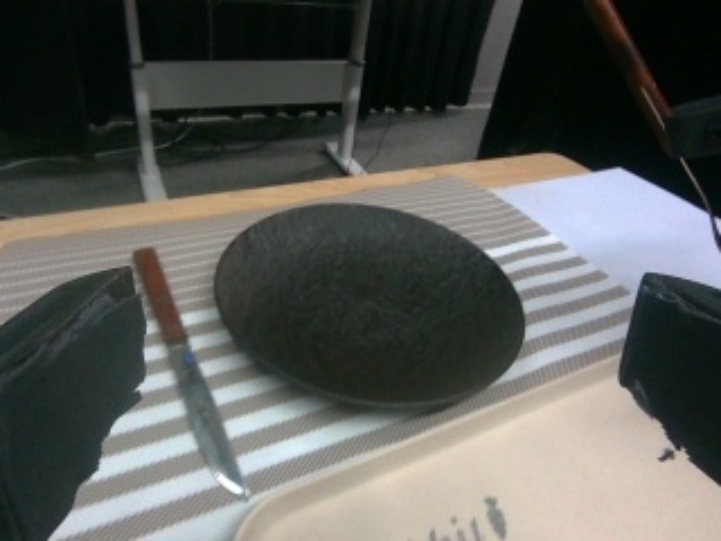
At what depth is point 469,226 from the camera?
46.4cm

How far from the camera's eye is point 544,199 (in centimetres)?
53.5

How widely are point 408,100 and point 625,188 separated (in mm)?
2202

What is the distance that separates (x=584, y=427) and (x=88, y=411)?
0.285 metres

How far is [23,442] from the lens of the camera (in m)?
0.059

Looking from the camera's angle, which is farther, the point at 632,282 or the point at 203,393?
the point at 632,282

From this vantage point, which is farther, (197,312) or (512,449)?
(197,312)

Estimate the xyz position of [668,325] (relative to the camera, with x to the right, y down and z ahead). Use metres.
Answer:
(0.050, 0.009, 0.082)

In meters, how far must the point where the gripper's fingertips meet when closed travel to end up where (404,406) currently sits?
0.157

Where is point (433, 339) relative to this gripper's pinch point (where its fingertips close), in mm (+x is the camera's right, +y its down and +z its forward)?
(42, 38, 205)

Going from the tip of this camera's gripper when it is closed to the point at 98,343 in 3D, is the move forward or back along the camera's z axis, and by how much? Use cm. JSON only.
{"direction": "back", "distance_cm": 3.9}

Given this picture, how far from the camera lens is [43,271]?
12.98 inches

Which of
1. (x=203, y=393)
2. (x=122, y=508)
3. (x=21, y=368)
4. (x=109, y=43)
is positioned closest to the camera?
(x=21, y=368)

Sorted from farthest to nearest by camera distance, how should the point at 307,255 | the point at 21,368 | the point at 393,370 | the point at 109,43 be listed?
the point at 109,43
the point at 307,255
the point at 393,370
the point at 21,368

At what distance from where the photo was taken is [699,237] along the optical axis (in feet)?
1.692

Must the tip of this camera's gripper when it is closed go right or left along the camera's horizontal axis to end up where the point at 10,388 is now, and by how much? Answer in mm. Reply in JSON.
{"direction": "left", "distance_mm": 47}

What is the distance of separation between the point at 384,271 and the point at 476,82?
112.10 inches

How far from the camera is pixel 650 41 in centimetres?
116.9

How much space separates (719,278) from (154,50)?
1742 mm

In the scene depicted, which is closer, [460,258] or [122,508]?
[122,508]

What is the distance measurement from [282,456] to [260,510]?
0.038m

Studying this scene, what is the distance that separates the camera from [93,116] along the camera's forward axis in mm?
1857

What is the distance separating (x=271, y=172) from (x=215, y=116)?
536 millimetres

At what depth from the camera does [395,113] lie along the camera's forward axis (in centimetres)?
259.1

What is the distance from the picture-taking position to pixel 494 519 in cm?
23.5

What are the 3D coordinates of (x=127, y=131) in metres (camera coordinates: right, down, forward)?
(-0.986, -0.586, 2.001)

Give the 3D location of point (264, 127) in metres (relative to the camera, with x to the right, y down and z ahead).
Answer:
(-0.442, -0.657, 2.216)
